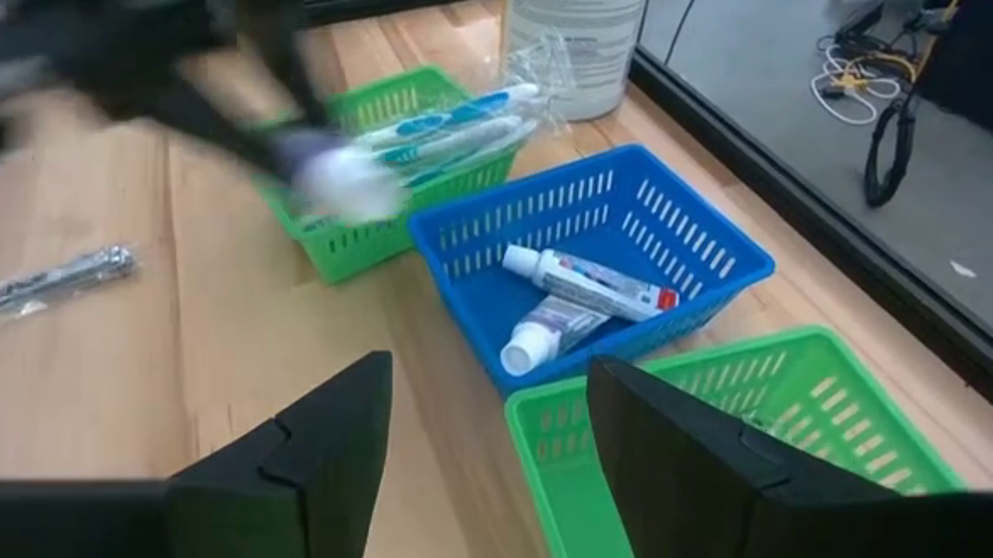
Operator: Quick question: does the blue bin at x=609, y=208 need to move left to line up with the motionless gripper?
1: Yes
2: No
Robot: 1
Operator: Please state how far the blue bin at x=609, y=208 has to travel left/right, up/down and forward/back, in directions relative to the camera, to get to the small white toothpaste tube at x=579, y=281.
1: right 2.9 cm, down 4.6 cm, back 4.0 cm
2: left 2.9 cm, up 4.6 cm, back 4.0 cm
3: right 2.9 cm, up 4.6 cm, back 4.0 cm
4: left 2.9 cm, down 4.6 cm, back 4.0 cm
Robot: 4
